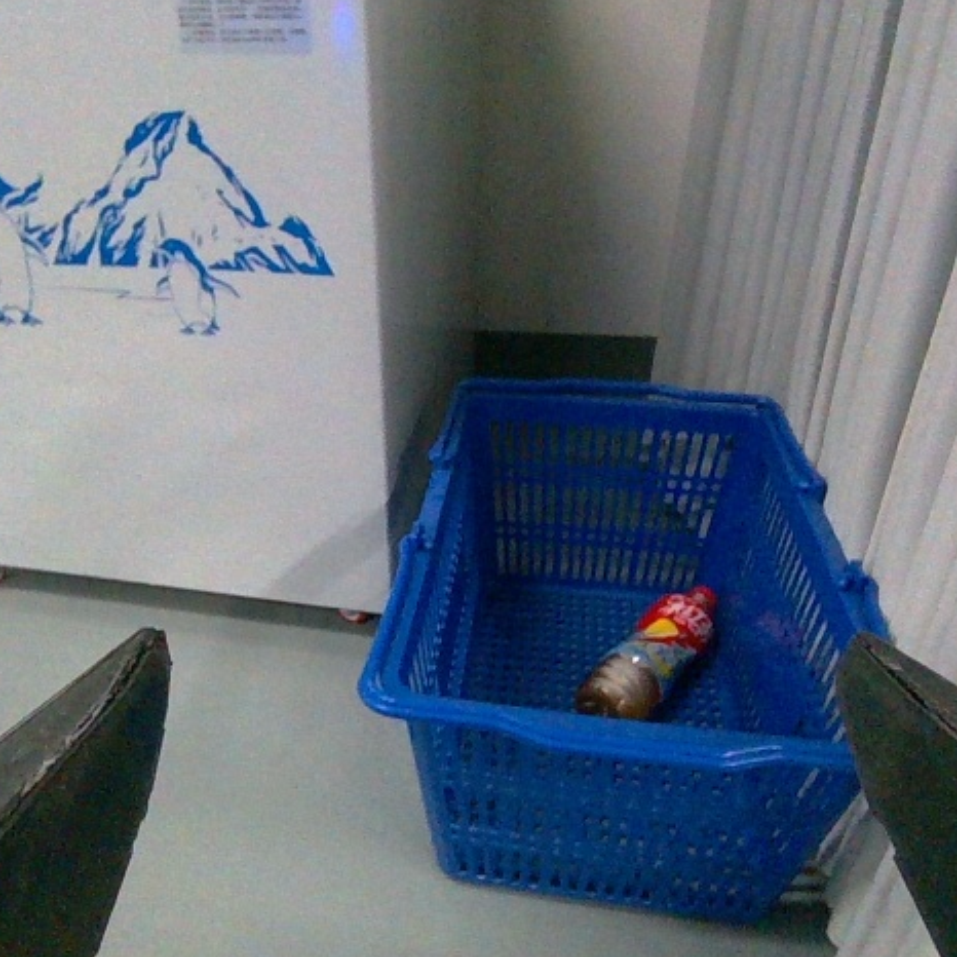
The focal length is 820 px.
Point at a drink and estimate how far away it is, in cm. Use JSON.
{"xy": [649, 652], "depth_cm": 74.4}
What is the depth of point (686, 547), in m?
0.862
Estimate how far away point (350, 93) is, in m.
0.558
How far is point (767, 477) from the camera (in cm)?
72.1
